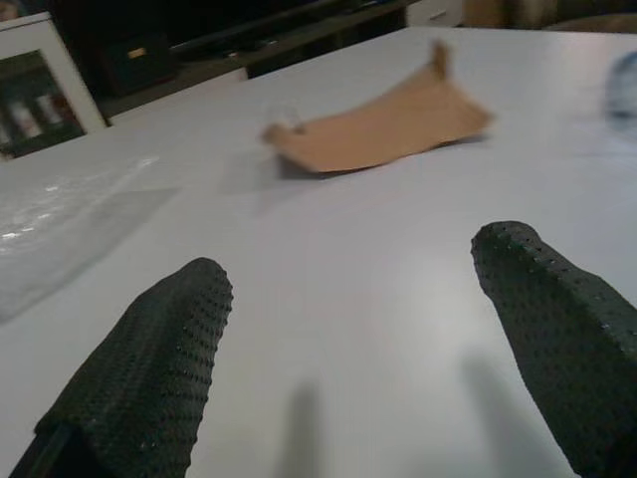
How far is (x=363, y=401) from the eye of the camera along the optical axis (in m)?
0.168

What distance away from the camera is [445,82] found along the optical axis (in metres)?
0.375

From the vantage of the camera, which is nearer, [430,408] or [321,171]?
[430,408]

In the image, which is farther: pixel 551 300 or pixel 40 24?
pixel 40 24

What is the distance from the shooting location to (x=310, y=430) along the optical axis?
162mm

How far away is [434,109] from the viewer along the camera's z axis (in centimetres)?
37.5

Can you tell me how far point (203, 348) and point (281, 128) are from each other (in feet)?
1.039

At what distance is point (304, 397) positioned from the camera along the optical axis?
0.573ft

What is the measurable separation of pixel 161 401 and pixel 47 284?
282mm

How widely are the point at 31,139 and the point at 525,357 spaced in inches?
49.57

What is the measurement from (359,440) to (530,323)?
0.333 ft

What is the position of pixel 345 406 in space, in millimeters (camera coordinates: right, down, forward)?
(10, 69, 168)

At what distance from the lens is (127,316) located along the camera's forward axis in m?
0.070

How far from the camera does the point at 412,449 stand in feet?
0.483

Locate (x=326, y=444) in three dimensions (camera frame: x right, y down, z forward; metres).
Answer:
(0.002, 0.080, 0.157)

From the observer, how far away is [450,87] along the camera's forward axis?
0.370 m

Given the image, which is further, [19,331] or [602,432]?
[19,331]
